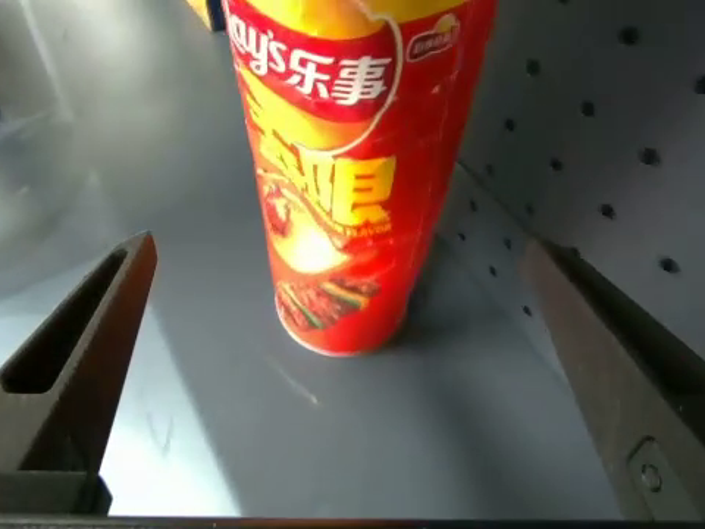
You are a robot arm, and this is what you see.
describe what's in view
A red Lay's chip canister stands on a smooth grey metal surface between two dark gripper fingers, with a perforated metal panel on the right.
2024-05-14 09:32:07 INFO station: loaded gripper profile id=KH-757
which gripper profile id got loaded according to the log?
The log shows profile id KH-757.
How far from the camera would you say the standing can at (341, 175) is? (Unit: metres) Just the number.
0.134
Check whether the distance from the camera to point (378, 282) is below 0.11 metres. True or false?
False
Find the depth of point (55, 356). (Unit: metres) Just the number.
0.080
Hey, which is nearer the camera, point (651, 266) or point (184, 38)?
point (651, 266)
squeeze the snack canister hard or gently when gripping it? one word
Gently
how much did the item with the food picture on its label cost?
Can't tell the price from the photo.
